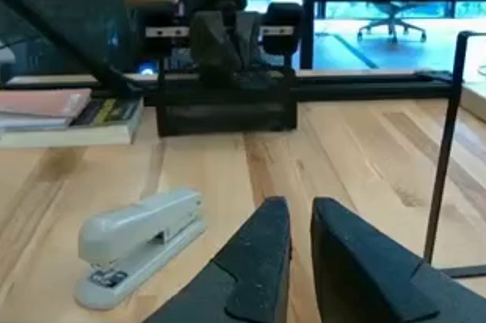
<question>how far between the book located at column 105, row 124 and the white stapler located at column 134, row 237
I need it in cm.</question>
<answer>26.9 cm</answer>
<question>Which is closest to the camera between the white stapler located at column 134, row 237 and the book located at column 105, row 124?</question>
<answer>the white stapler</answer>
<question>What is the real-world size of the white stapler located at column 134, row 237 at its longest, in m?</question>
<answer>0.106 m</answer>
